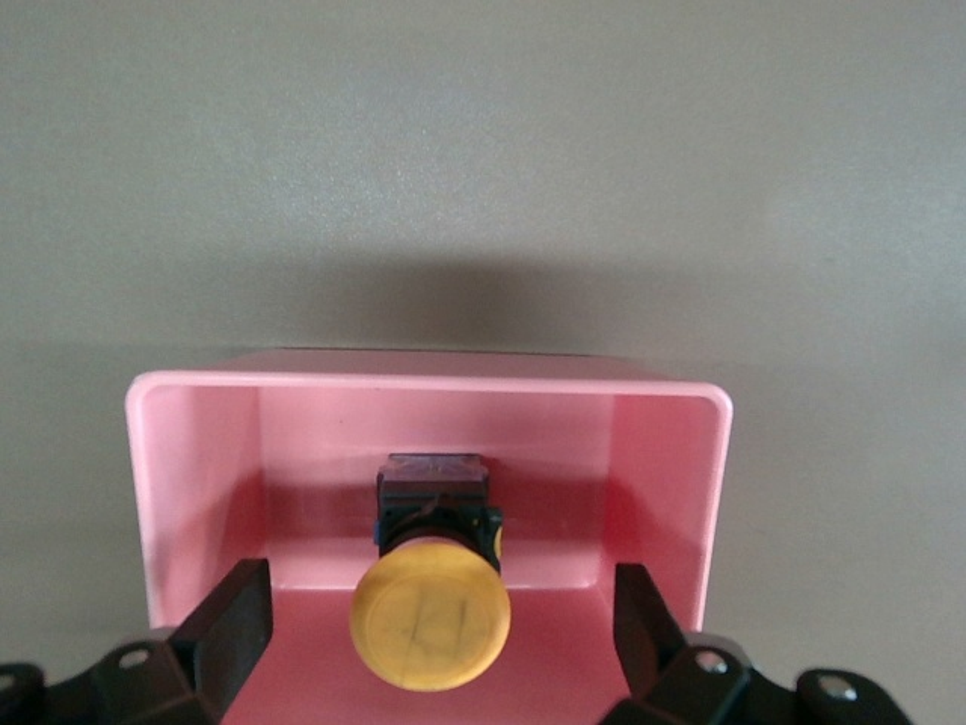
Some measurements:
The arm's lateral step to align the jaws with the pink bin at column 421, row 384 is 0.5 centimetres to the left.
The left/right displacement of the yellow button at column 430, row 617 relative to the tool tip is 0.3 centimetres to the left.
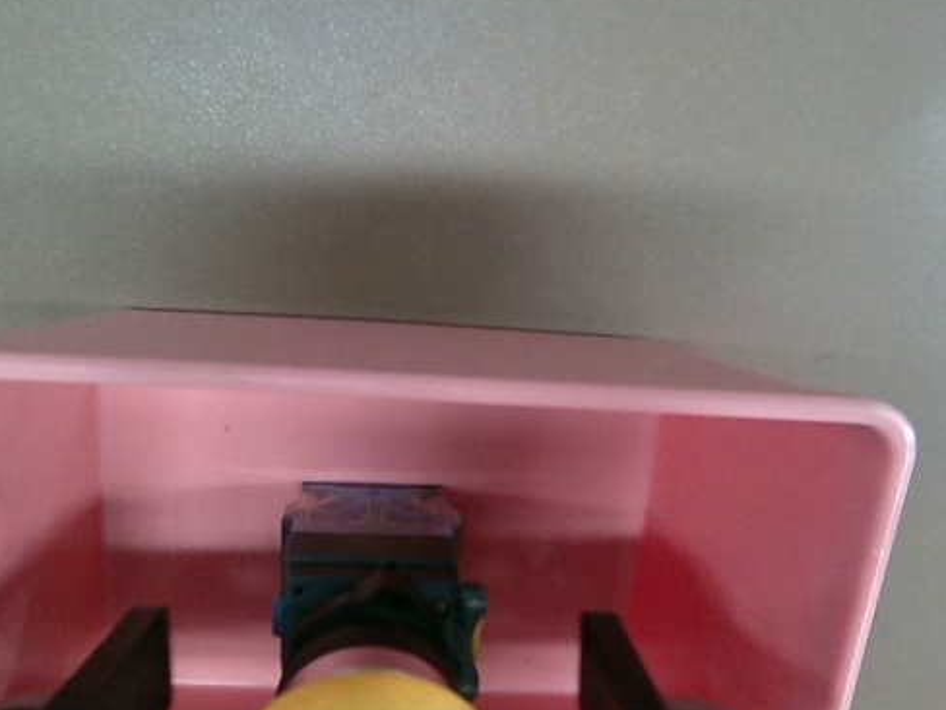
The arm's lateral step to align the jaws with the pink bin at column 388, row 379 is 0.5 centimetres to the right.
